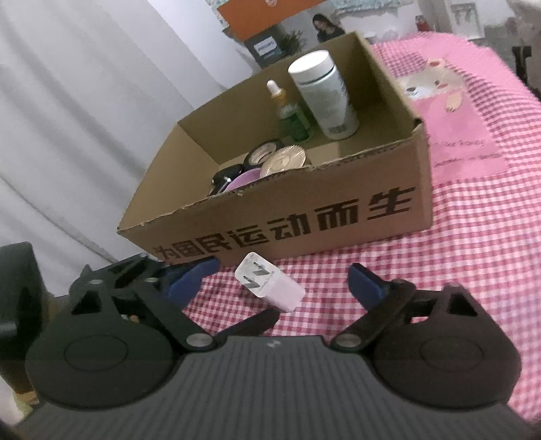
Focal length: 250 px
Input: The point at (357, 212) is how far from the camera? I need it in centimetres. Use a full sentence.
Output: The point at (357, 212) appears at a camera distance of 17.7 centimetres.
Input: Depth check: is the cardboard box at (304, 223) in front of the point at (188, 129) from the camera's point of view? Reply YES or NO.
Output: YES.
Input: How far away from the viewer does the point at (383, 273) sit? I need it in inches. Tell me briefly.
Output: The point at (383, 273) is at a depth of 7.5 inches.
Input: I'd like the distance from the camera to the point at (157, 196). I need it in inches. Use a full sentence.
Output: Measured from the camera, the point at (157, 196) is 12.5 inches away.
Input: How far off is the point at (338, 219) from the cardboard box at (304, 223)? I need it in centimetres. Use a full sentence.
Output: In the real scene, the cardboard box at (304, 223) and the point at (338, 219) are separated by 2.6 centimetres, point to point.
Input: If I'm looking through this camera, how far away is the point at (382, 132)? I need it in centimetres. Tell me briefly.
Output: The depth of the point at (382, 132) is 28.1 centimetres.
